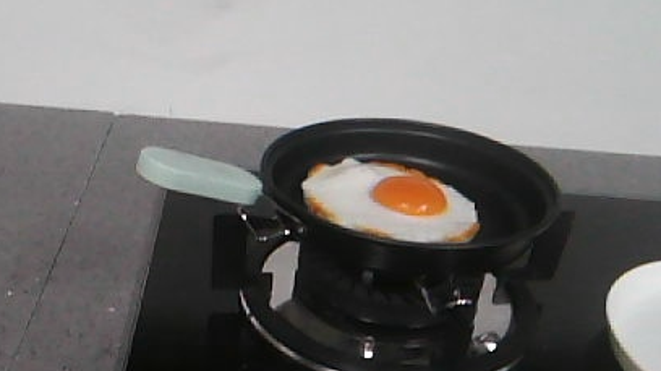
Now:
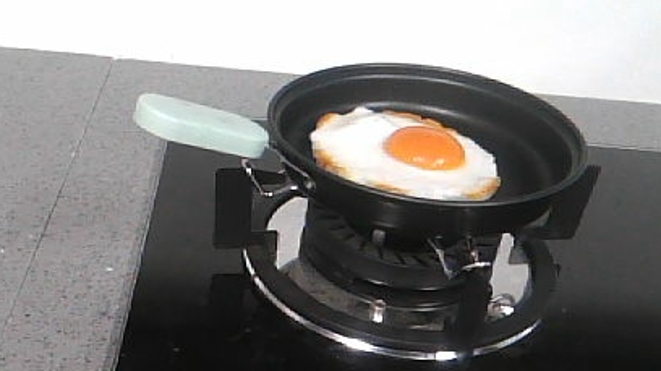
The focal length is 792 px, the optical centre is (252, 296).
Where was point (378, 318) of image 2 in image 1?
[368, 354]
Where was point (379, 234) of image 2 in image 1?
[368, 275]
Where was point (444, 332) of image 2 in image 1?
[430, 367]
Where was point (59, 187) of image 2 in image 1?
[63, 233]
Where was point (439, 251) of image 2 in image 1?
[424, 291]
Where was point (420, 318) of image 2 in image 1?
[407, 353]
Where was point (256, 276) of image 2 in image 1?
[252, 315]
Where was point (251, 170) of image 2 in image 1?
[246, 217]
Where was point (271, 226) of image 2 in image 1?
[266, 268]
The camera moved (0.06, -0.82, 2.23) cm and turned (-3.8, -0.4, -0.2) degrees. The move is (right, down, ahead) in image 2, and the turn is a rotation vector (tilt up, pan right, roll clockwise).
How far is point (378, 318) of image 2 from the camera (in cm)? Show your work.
Same point in image 1: (368, 354)
Lens distortion: small
With the camera's turn undone = (368, 354) rotated by (3.8, 0.4, 0.2) degrees = (373, 302)
Disparity in y = 302 − 318 = -16 px
Pixels from centre = 302 − 296 = 6 px
Depth = (focal length × move down − pixels from centre × move ahead) / disparity = (792 × (-0.82) − 6 × 2.23) / (-16) = (-649.44 − 13.38) / (-16) = -662.82 / (-16) = 41.4 cm
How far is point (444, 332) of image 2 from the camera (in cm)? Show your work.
Same point in image 1: (430, 367)
Lens distortion: small
With the camera's turn undone = (430, 367) rotated by (3.8, 0.4, 0.2) degrees = (435, 315)
Disparity in y = 315 − 332 = -17 px
Pixels from centre = 315 − 296 = 19 px
Depth = (focal length × move down − pixels from centre × move ahead) / disparity = (792 × (-0.82) − 19 × 2.23) / (-17) = (-649.44 − 42.37) / (-17) = -691.81 / (-17) = 40.7 cm
